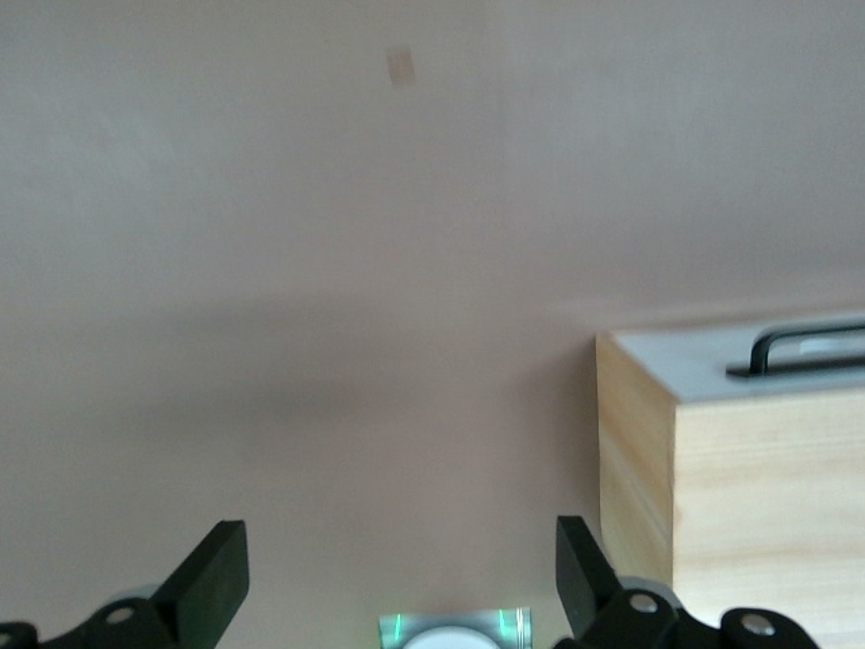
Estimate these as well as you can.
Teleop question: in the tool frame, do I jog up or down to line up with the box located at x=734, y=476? down
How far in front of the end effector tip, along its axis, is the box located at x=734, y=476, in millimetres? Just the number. 206
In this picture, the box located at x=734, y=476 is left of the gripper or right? right
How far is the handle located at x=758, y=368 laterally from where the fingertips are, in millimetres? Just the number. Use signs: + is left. -257
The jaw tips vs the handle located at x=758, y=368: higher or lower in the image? lower
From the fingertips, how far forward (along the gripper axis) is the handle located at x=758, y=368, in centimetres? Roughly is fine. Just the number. 24
